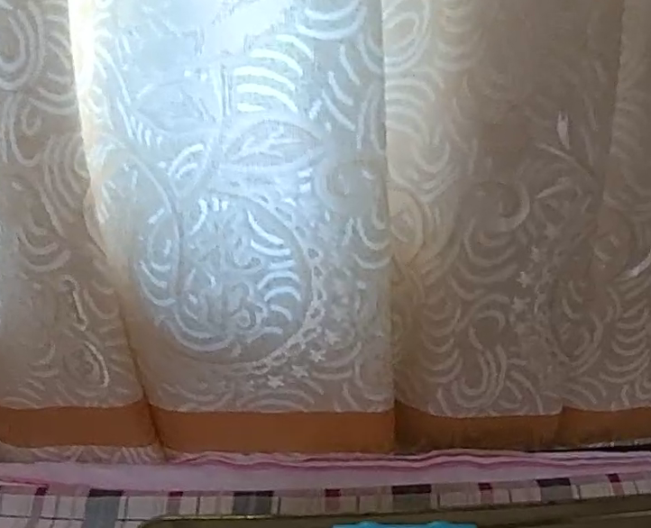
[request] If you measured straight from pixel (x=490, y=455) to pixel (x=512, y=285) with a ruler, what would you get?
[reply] about 10.6 cm
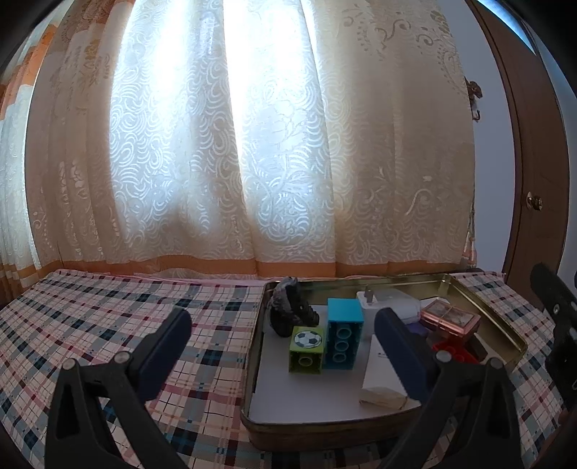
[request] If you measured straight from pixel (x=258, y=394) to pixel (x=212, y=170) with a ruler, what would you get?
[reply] about 31.5 cm
